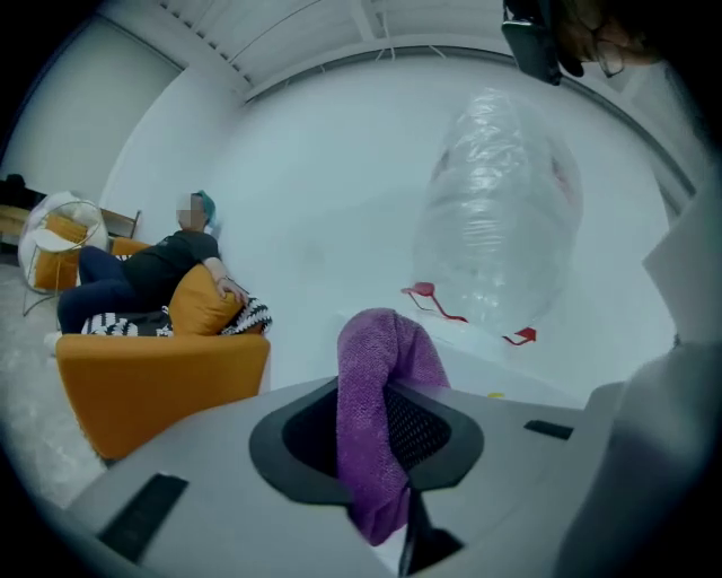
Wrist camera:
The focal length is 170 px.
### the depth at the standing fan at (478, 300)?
I can't tell, because I don't see any standing fan.

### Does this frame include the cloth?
yep

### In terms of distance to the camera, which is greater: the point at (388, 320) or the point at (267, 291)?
the point at (267, 291)

